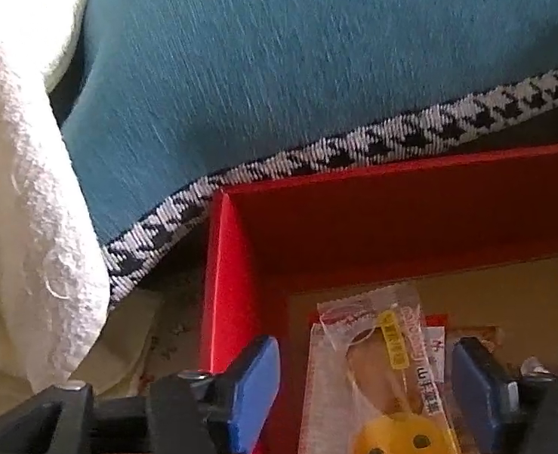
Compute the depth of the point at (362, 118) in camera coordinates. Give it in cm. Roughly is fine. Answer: It's about 24 cm away.
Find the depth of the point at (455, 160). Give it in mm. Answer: 234 mm, roughly.
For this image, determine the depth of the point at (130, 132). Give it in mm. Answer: Estimated at 217 mm.
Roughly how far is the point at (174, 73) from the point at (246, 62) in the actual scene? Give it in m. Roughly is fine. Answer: approx 0.03 m
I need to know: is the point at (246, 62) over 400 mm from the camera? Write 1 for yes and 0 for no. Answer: 0
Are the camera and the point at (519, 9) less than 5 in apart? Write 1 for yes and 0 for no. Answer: 0
